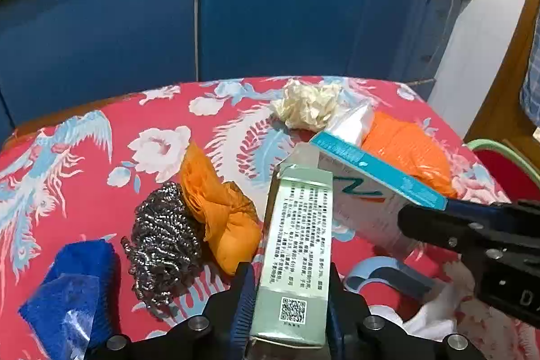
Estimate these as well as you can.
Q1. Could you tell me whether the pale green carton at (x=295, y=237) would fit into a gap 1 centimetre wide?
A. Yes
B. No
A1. B

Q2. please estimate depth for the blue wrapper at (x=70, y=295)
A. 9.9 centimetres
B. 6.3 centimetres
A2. A

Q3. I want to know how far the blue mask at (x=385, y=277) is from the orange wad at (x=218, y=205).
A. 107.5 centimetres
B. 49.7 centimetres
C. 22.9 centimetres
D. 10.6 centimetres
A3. D

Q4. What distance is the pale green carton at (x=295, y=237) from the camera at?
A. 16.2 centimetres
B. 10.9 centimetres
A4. B

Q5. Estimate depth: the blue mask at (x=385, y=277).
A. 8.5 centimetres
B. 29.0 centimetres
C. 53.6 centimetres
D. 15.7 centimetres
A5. D

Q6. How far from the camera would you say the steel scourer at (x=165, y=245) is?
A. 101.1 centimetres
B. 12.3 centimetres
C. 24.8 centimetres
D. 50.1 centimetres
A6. B

